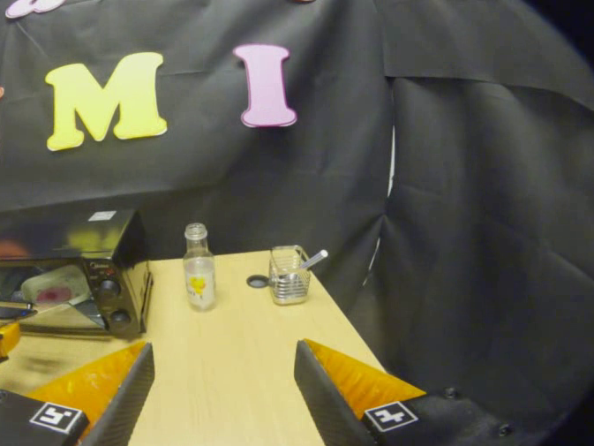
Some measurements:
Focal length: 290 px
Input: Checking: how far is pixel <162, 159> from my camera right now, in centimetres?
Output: 66.2 centimetres
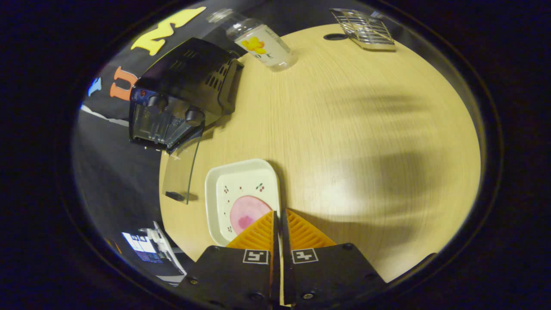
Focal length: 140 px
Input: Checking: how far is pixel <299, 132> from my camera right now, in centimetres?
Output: 14.6 centimetres
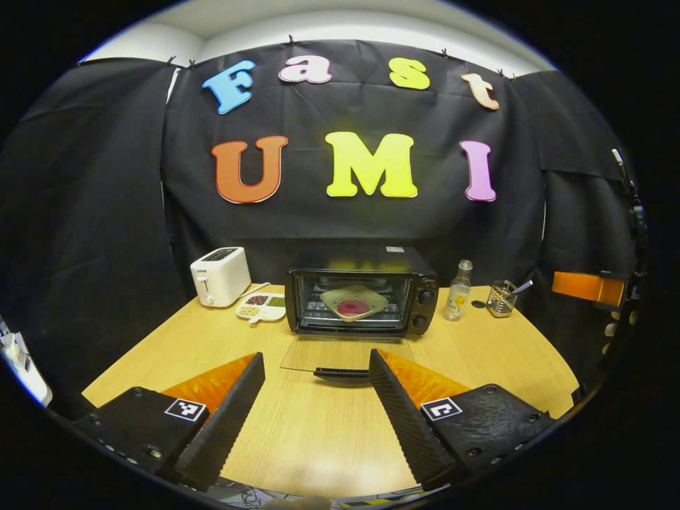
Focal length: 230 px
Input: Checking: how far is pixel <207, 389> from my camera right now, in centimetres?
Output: 7.9 centimetres
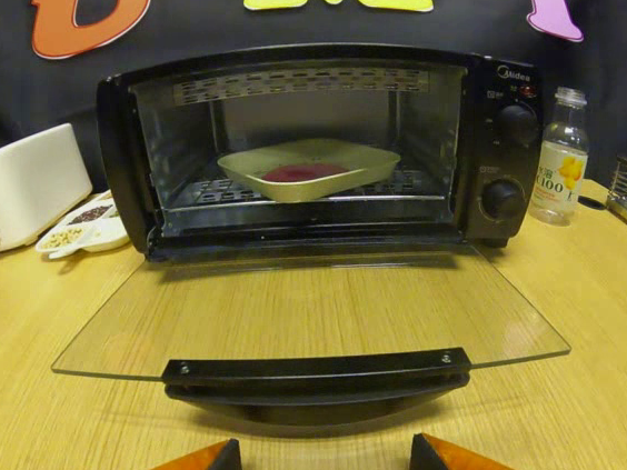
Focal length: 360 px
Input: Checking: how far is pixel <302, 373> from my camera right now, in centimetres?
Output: 12.8 centimetres
